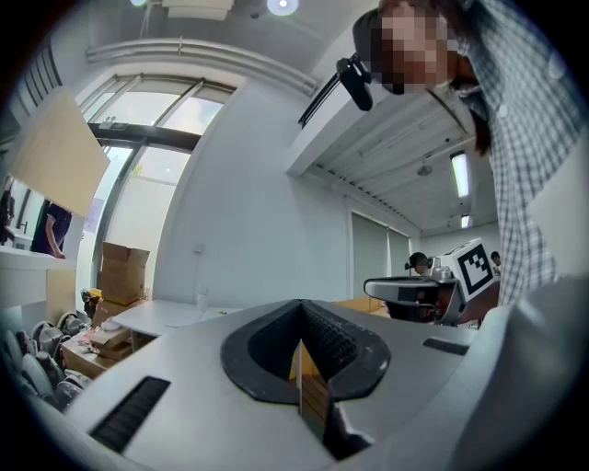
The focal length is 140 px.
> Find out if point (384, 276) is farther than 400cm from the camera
No.
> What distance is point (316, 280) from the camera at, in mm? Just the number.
1673
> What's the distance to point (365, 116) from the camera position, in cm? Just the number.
113.3
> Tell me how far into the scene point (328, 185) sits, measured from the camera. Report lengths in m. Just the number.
2.123
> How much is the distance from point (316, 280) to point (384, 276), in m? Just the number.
2.249
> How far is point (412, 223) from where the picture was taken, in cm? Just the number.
372.4
